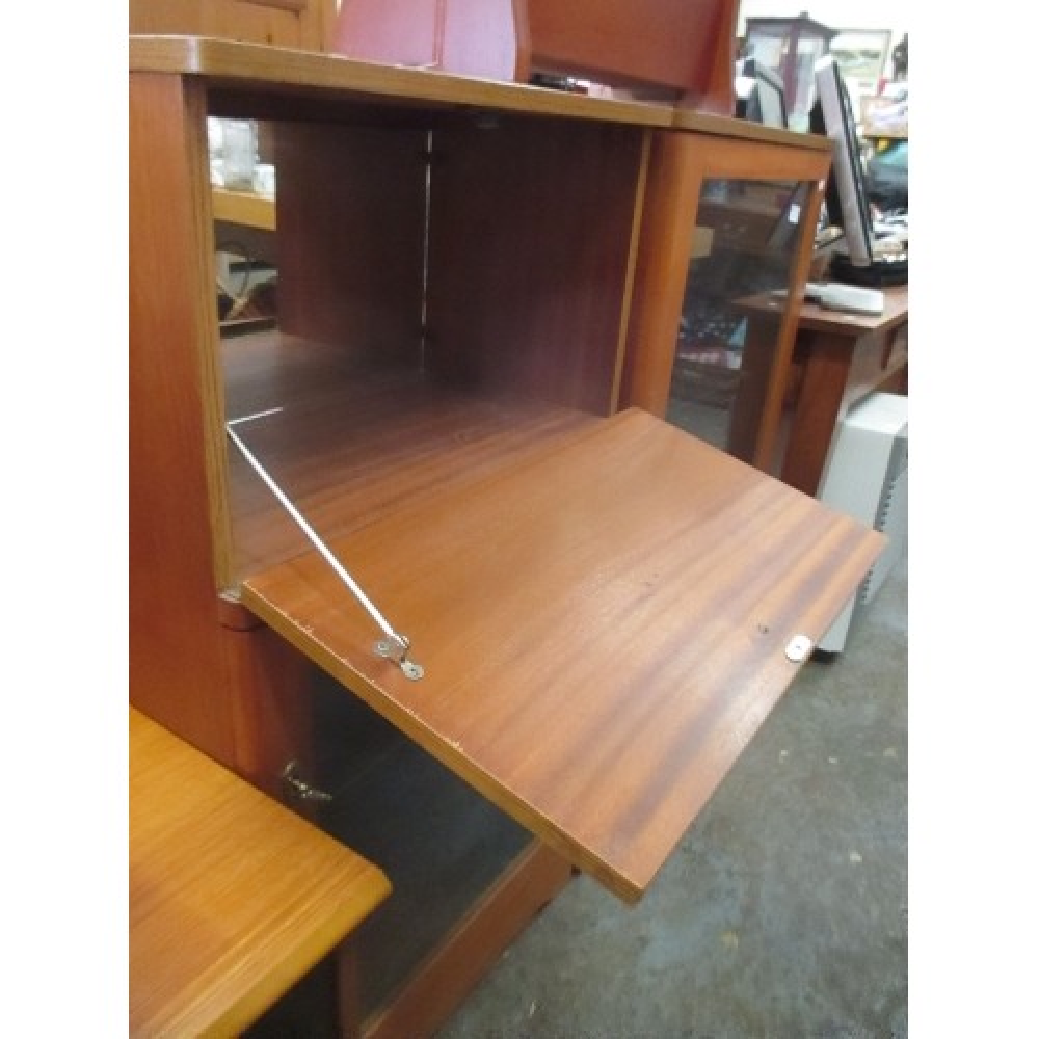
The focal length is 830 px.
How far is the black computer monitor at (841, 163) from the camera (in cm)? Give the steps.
Edge pixels: (826, 56), (861, 267)
Real span ~ 35.5 cm
Span in pixels = sqrt((861 - 826)**2 + (267 - 56)**2) = 214 px
Depth = focal length * real span / span in pixels = 830 * 35.5 / 214 = 137.7 cm
